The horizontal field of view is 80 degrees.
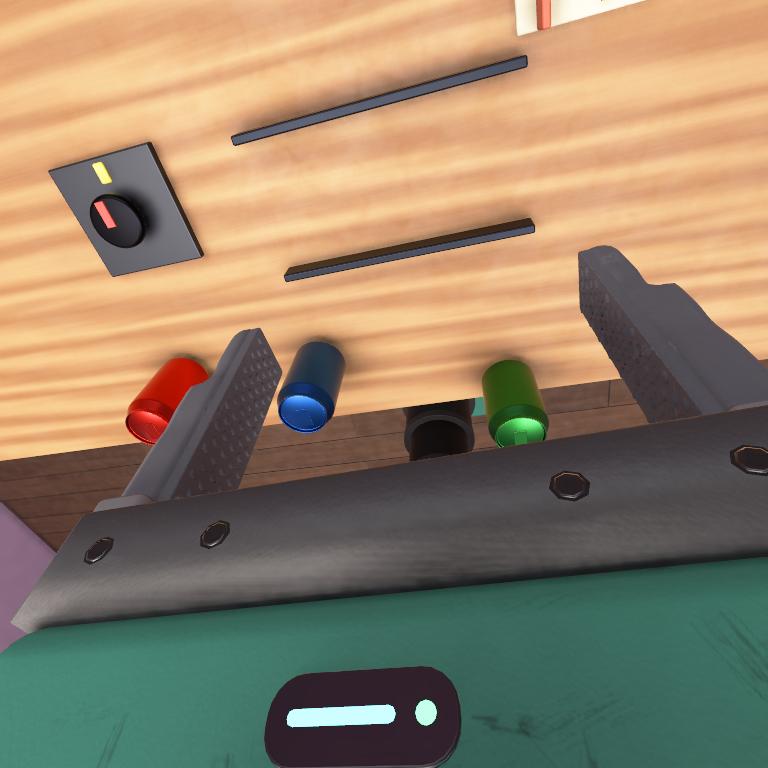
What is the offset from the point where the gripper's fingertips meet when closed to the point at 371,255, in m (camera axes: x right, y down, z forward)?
(-0.024, -0.116, 0.338)

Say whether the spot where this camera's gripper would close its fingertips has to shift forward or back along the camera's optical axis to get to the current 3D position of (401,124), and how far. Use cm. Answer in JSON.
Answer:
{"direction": "forward", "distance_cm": 28.0}

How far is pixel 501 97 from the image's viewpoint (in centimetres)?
41.2

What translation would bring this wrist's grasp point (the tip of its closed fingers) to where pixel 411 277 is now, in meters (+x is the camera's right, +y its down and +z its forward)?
(0.021, -0.100, 0.369)

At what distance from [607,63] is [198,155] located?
388 millimetres

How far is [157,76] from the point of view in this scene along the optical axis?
1.389ft

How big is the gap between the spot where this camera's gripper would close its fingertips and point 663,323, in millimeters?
74

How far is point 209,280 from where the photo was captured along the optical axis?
1.780 ft

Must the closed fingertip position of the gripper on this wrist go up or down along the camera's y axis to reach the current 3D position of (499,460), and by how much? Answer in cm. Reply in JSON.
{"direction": "down", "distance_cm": 3.3}

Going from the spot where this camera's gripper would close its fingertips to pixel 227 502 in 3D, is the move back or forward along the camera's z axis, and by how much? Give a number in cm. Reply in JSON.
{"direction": "back", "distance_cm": 7.8}

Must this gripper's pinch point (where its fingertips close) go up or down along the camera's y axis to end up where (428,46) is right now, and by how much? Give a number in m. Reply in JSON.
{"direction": "up", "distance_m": 0.270}

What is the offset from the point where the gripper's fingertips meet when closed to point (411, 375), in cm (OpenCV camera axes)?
(2.6, 1.1, 45.0)

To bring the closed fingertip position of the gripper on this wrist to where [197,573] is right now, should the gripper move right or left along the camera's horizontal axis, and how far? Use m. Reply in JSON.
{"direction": "left", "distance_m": 0.036}

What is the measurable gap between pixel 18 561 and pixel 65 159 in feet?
8.277

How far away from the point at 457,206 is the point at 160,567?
0.468 metres

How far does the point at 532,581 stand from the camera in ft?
0.167

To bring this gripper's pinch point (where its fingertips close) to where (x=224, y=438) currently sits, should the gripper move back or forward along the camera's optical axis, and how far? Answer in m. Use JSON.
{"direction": "back", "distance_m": 0.030}

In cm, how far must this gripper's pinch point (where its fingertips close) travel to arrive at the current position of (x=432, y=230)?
36.7

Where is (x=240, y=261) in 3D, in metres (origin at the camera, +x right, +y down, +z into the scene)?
(-0.165, -0.141, 0.525)

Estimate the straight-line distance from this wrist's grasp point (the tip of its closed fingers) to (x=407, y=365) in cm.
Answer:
44.1
